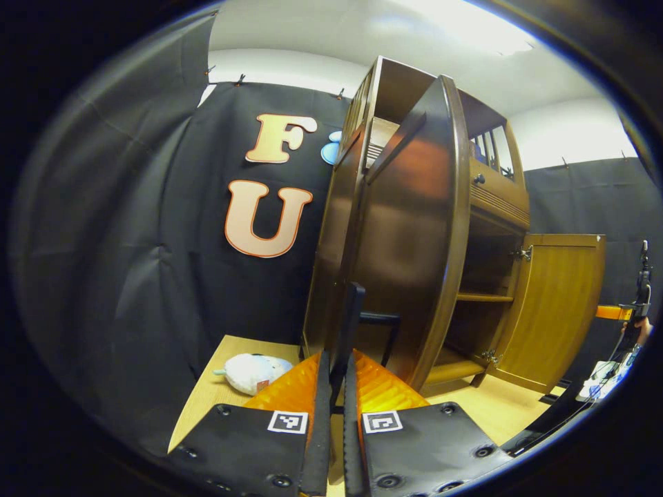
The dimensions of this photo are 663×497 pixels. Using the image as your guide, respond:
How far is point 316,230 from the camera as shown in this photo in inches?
34.99

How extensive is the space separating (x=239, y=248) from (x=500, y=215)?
93.1 cm

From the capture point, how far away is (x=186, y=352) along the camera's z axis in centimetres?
80.7

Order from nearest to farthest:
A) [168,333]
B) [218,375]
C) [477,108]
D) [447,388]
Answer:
[218,375], [447,388], [477,108], [168,333]

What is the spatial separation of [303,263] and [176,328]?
717mm

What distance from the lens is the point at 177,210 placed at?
2.559ft

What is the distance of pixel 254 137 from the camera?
0.860 m

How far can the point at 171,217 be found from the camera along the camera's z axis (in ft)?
2.508

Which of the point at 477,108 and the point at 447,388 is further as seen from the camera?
the point at 477,108

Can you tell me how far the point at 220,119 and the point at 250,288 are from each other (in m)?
0.957

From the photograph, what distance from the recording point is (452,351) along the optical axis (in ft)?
2.319

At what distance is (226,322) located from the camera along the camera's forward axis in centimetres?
87.4

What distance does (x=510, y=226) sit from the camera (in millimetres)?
507

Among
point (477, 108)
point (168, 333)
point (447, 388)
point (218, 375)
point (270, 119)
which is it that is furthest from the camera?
point (270, 119)

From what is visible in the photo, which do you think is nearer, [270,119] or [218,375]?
[218,375]

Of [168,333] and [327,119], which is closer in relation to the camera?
[168,333]

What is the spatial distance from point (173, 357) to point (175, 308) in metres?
0.288

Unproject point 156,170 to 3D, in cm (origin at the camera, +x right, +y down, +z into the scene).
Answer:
(-72.5, -37.0, 64.6)

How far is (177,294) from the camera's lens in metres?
0.810

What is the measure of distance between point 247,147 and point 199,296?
797mm

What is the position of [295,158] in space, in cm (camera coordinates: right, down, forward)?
(-15.6, -44.6, 88.2)

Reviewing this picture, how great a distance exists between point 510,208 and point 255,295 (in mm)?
1008

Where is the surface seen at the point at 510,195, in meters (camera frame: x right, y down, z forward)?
(0.547, -0.191, 0.494)
